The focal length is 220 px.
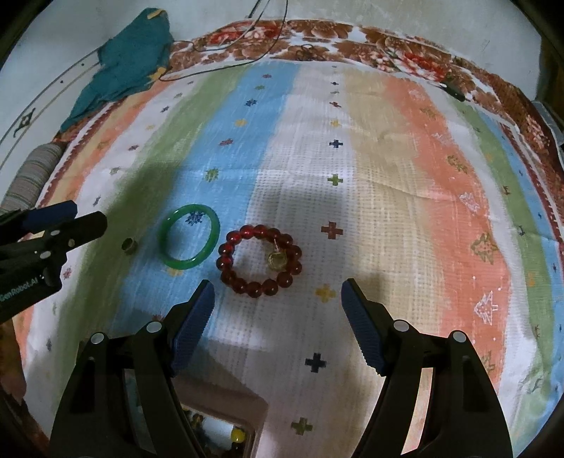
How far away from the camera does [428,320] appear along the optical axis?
146 mm

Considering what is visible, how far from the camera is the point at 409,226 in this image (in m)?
0.189

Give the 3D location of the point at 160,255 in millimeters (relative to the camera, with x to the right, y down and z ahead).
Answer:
(-124, 26, 197)

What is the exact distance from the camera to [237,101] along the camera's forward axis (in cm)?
32.6

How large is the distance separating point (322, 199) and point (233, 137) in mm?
156

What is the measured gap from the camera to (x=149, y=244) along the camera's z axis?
0.669 ft

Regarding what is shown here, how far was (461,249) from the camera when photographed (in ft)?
0.565

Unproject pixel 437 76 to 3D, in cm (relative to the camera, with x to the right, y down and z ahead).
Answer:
(45.8, -45.4, 38.7)

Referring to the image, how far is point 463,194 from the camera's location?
20.4 cm

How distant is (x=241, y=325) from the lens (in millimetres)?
162

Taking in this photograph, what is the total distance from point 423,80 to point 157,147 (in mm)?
647

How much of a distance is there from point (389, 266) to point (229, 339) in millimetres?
149

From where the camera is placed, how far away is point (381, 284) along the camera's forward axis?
16.6 cm

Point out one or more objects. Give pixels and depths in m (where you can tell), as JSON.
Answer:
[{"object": "red bead bracelet", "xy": [260, 260]}, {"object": "small metal ring", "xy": [129, 245]}, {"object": "jewelry box", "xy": [226, 412], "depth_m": 0.123}, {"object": "green bangle", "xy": [189, 241]}]

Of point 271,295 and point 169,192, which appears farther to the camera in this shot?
point 169,192

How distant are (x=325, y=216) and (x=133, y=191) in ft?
0.824

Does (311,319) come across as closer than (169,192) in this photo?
Yes

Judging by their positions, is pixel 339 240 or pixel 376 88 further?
pixel 376 88
